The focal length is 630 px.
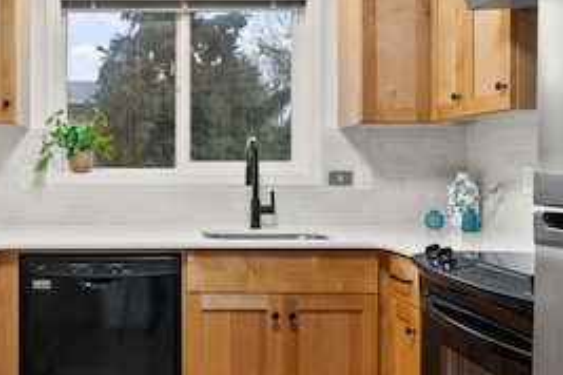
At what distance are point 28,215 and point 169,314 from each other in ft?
3.15

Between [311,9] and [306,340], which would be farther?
[311,9]

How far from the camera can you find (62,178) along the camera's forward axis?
294 cm

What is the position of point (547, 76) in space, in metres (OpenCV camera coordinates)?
(0.39, -0.17, 1.07)

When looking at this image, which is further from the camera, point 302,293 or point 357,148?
point 357,148

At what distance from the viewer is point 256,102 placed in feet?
10.7

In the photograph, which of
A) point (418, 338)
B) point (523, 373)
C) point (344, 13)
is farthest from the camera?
point (344, 13)

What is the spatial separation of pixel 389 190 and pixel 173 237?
116cm

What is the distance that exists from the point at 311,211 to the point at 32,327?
4.78 feet

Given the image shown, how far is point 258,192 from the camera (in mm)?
3028

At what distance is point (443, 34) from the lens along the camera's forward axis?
2.84 meters

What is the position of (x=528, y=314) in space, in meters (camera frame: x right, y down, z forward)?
(0.52, 0.28, 1.56)

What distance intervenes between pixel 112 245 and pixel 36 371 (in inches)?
22.9

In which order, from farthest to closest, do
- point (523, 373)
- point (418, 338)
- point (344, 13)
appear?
point (344, 13) > point (418, 338) > point (523, 373)

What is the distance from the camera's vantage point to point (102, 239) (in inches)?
97.4

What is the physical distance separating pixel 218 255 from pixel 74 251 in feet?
1.86

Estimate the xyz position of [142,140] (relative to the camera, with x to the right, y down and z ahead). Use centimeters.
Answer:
(-71, -24, 312)

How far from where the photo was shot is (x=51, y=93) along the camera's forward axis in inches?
116

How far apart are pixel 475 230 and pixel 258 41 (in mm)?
1349

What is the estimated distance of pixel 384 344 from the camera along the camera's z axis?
104 inches

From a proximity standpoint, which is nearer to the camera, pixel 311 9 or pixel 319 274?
pixel 319 274

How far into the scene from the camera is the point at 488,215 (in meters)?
3.10

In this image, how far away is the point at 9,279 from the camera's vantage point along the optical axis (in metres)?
2.33
